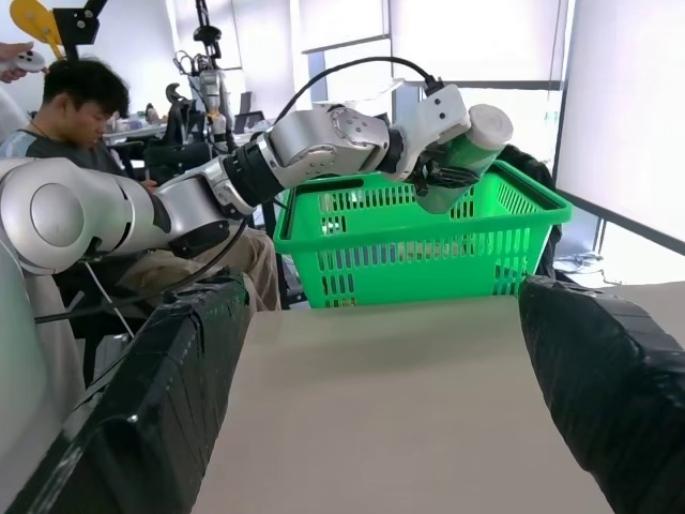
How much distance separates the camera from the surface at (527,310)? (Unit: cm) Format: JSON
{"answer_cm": 9.6}

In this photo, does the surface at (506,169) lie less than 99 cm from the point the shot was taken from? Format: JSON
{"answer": true}

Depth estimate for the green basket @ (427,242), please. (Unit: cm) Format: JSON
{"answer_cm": 54.5}

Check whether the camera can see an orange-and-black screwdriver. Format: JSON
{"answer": false}

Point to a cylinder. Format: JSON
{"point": [461, 154]}

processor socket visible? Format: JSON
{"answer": false}

